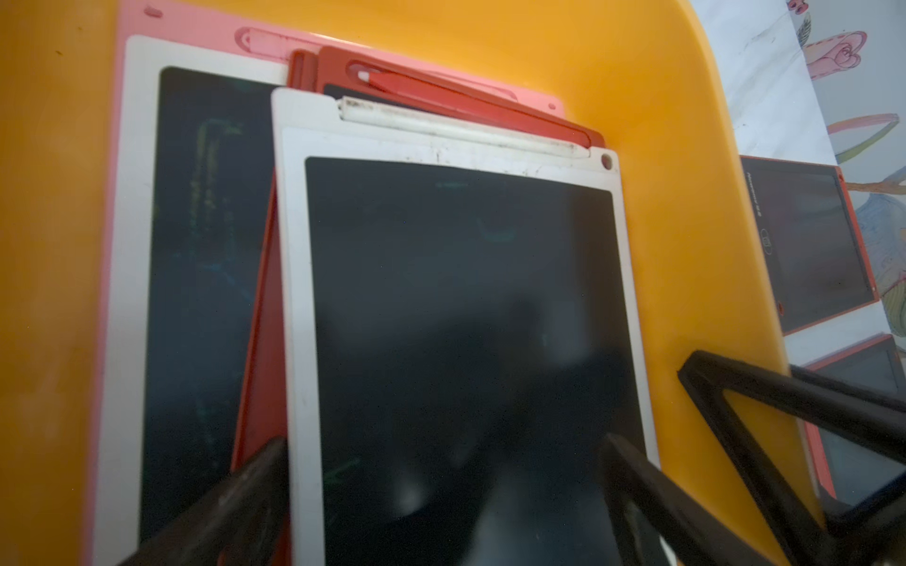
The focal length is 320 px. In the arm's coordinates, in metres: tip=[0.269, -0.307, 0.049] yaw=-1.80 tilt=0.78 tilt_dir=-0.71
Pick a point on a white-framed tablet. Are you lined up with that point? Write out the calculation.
White-framed tablet: at (464, 337)
Going straight down, the gripper lands at: (437, 447)
Offset right in the picture ≈ 0.010 m
Offset up in the picture ≈ 0.033 m
Picture right, in the arm's axes = (cos(yaw), sin(yaw)) = (cos(-1.80), sin(-1.80)) = (-0.227, -0.974)
Picture up, in the arm's axes = (-sin(yaw), cos(yaw)) = (0.974, -0.227)
Move = offset right · picture right + offset up · picture up = 0.010 · (-0.227, -0.974) + 0.033 · (0.974, -0.227) = (0.030, -0.017) m
Goal = tip + move = (0.269, -0.307) + (0.030, -0.017) = (0.299, -0.324) m
Length of the move = √(0.030² + (-0.017)²) = 0.034 m
Lined up (within 0.02 m)? 0.034 ≥ 0.02, so no
